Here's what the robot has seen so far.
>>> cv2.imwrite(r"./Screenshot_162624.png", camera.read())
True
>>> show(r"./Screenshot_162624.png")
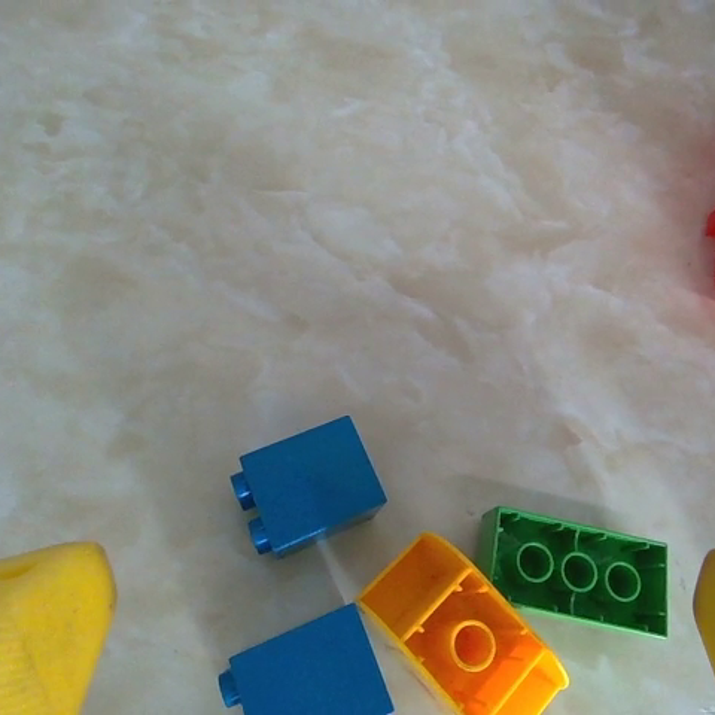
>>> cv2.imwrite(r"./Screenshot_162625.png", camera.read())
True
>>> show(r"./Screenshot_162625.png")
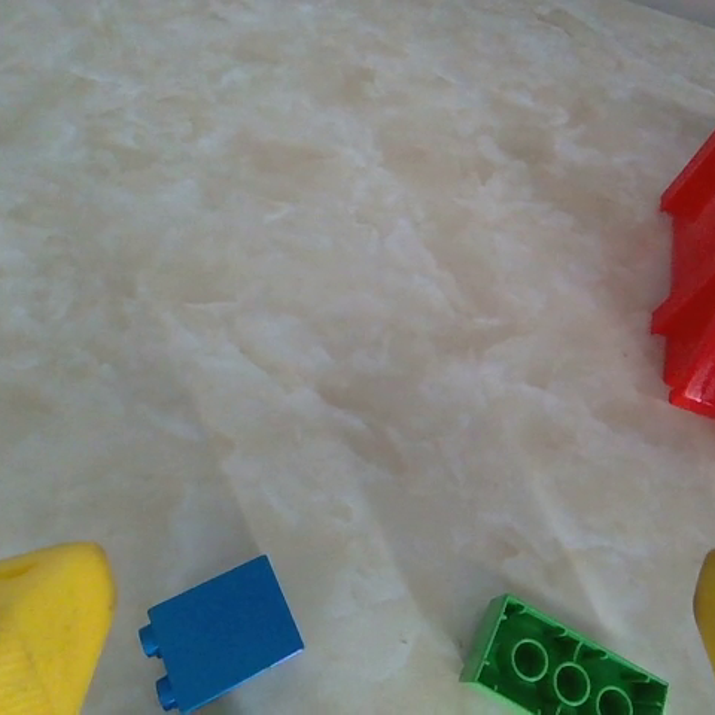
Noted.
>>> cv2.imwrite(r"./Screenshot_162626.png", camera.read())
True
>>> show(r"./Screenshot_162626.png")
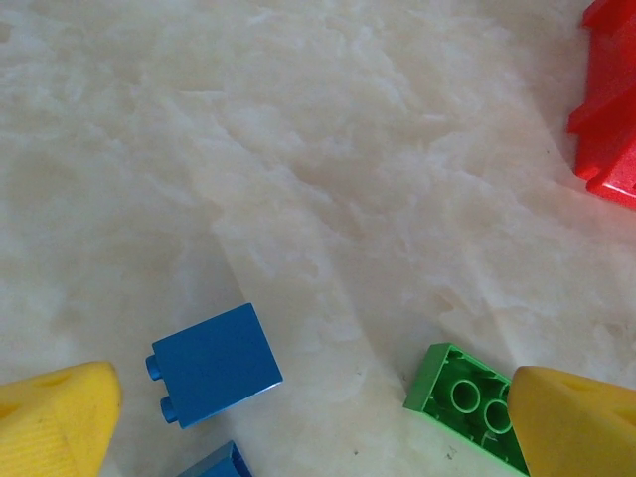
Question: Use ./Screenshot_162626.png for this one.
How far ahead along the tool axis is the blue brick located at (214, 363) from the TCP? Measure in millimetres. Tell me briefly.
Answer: Looks like 37 mm.

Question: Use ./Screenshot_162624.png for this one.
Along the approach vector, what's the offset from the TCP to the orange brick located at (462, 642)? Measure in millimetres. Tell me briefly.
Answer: About 47 mm along the axis.

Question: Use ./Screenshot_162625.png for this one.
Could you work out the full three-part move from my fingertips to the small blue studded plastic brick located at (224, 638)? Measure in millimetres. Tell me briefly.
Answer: Approximately 54 mm left, 80 mm down and 52 mm forward.

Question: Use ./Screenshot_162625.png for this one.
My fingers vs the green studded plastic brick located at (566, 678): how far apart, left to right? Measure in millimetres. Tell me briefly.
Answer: Looks like 57 mm right.

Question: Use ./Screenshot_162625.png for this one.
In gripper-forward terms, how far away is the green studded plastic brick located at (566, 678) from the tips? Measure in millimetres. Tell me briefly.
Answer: Close to 64 mm.

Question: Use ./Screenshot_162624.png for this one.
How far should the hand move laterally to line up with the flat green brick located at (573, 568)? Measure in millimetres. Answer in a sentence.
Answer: It's 60 mm right.

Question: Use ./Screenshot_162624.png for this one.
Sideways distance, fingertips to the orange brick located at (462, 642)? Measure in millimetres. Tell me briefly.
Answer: Roughly 17 mm right for the orange brick located at (462, 642).

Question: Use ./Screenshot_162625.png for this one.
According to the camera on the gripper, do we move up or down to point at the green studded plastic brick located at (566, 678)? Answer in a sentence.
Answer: Shift down, then it points at the green studded plastic brick located at (566, 678).

